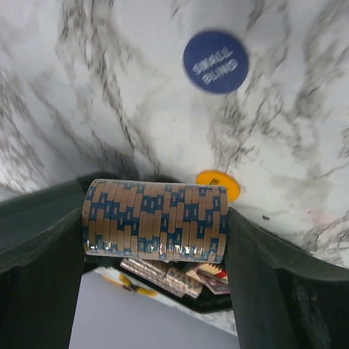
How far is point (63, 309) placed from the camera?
9.9 centimetres

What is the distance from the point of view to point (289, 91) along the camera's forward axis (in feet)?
0.649

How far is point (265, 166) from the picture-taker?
0.262m

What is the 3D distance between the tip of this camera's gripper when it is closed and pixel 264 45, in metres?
0.126

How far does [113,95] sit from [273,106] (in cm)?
14.4

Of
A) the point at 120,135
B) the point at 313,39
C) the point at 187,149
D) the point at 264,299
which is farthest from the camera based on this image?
the point at 120,135

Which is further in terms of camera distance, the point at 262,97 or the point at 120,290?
the point at 120,290

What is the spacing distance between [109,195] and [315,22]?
0.148 metres

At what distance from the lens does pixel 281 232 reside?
332 mm

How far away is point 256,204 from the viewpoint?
12.23 inches

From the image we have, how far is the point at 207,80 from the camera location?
215 mm

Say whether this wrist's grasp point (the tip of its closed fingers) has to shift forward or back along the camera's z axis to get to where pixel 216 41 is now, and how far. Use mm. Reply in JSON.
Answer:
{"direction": "forward", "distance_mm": 40}

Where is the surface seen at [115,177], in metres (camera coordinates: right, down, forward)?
(-0.080, 0.004, 0.389)

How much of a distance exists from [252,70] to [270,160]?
0.088 m

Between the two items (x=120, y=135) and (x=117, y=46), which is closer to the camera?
(x=117, y=46)

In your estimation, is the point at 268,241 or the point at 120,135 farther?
the point at 120,135

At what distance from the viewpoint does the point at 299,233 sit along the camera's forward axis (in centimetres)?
32.0

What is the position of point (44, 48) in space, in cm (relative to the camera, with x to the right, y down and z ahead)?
(-11.9, -11.6, 25.7)

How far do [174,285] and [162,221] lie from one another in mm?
421

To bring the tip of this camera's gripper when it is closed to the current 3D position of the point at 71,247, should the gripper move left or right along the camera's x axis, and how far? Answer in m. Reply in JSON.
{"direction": "left", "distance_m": 0.031}

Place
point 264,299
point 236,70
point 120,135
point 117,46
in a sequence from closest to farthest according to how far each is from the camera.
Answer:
point 264,299 < point 236,70 < point 117,46 < point 120,135

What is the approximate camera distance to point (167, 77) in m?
0.229

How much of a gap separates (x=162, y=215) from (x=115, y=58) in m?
0.161

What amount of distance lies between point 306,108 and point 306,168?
0.206 ft

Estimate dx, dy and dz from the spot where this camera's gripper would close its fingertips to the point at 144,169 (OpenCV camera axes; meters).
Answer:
(-0.028, -0.026, 0.198)

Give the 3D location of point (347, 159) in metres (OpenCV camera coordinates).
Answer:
(0.134, -0.012, 0.222)

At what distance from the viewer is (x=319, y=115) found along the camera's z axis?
0.666 ft
